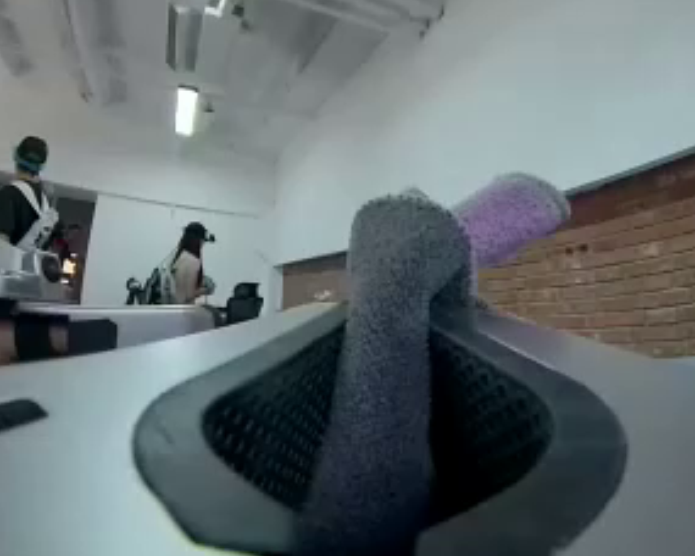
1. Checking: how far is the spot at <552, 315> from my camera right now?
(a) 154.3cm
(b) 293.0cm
(a) 154.3cm
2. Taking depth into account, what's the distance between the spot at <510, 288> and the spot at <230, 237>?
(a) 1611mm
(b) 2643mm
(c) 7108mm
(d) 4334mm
(d) 4334mm
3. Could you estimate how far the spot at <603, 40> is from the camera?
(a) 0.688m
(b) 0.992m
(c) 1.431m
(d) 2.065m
(b) 0.992m
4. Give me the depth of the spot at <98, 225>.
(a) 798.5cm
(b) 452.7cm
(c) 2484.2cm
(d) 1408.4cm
(b) 452.7cm
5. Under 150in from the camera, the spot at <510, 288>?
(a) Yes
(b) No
(a) Yes
